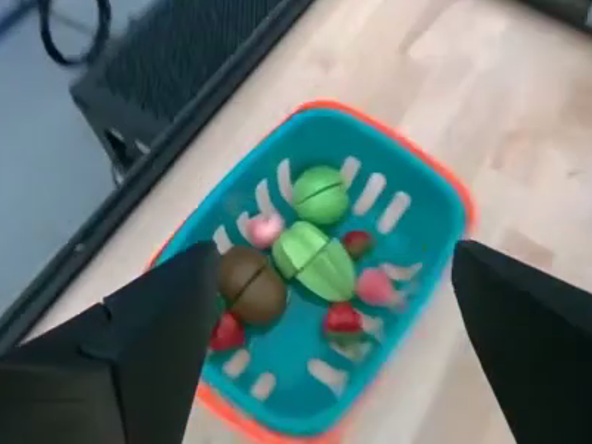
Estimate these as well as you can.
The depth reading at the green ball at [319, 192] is 0.394 m.
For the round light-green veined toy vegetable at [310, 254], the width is 0.039 m.
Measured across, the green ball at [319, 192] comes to 0.045 m.
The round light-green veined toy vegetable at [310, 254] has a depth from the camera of 0.364 m.
